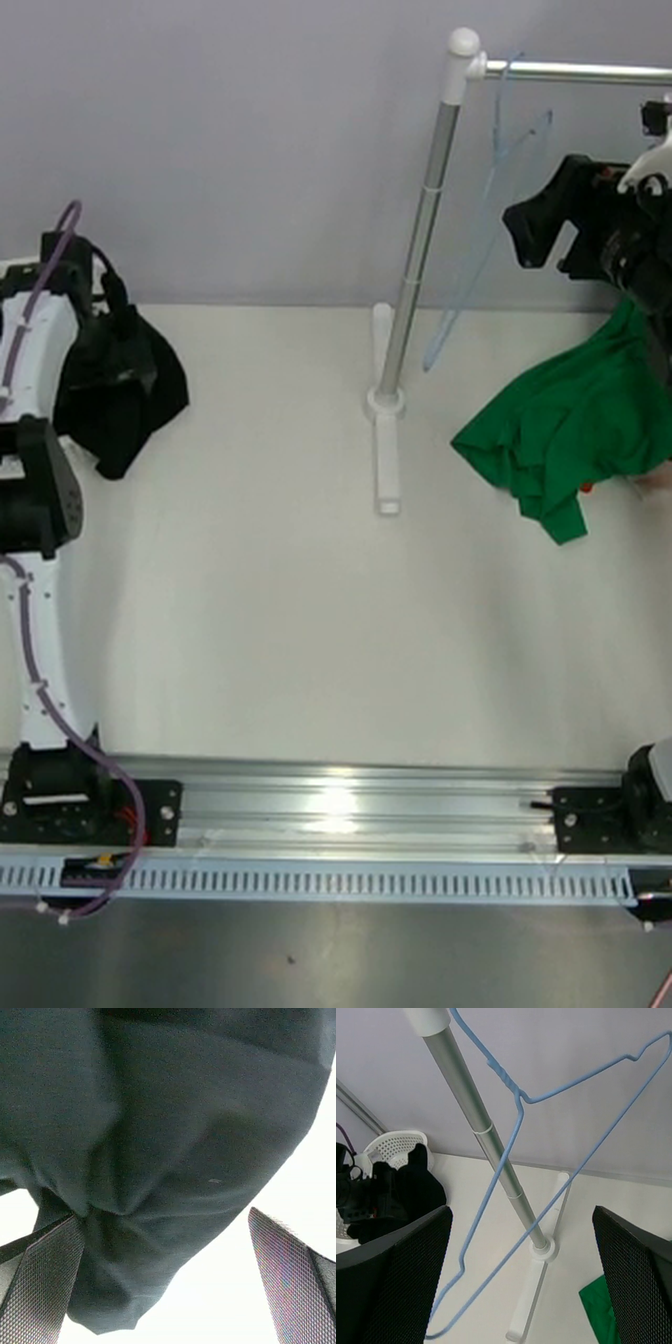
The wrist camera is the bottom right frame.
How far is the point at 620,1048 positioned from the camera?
1.226 feet

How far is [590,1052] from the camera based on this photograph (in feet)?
1.30

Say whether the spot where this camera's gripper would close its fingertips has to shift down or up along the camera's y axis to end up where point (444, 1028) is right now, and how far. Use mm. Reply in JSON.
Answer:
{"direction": "up", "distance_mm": 115}

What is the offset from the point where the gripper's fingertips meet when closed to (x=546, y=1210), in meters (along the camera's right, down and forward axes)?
(0.081, 0.055, 0.436)

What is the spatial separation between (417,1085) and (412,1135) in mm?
238

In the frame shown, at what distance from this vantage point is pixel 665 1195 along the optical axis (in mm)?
534

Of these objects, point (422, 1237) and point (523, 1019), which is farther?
point (523, 1019)

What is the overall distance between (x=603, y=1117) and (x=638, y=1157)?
12.3cm

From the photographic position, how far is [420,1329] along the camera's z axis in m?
0.11

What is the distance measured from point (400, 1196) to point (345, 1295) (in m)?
0.64

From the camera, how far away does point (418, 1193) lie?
0.71 m

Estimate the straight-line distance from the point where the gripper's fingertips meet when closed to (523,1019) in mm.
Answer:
352

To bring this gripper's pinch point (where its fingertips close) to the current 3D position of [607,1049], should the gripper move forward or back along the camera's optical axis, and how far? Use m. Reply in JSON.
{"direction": "forward", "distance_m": 0.234}

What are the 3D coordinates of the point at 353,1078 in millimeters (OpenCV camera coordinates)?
(-389, -254, 739)

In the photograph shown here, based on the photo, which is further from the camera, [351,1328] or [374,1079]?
[374,1079]

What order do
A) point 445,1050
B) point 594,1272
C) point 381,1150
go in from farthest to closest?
point 381,1150 → point 594,1272 → point 445,1050

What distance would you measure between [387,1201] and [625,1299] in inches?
22.38

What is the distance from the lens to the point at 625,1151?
1.775 feet

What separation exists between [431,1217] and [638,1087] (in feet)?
1.33

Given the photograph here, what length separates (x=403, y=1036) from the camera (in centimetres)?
53.2

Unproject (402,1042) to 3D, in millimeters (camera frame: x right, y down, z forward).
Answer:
(-196, -260, 547)

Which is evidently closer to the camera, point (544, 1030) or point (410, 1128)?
point (544, 1030)

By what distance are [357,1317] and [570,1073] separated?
1.475 ft

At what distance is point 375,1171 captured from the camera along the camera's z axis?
62.0cm

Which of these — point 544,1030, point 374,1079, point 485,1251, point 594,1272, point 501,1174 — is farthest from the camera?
point 374,1079

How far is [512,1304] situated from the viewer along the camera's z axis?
532 mm

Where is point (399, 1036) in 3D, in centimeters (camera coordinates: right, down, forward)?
(-19.9, -26.7, 53.6)
